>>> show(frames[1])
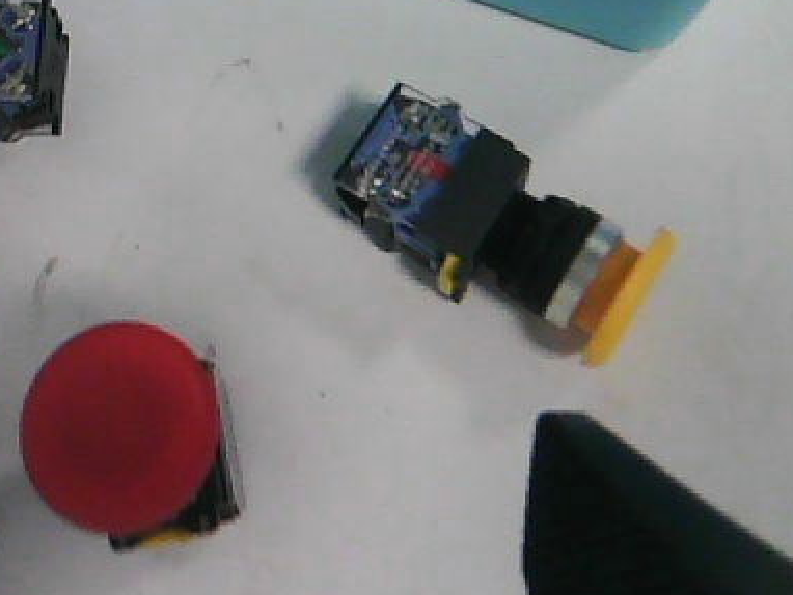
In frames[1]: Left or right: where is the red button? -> Left
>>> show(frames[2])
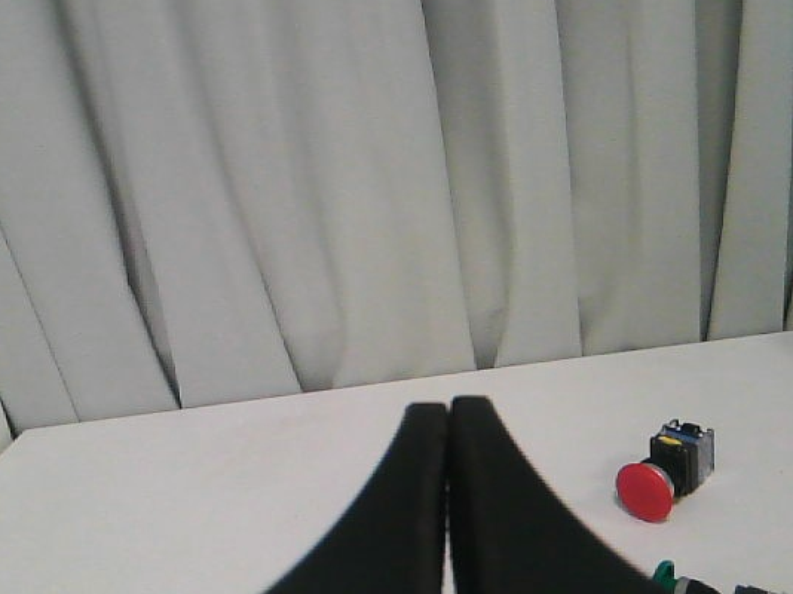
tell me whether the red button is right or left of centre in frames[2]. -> Right
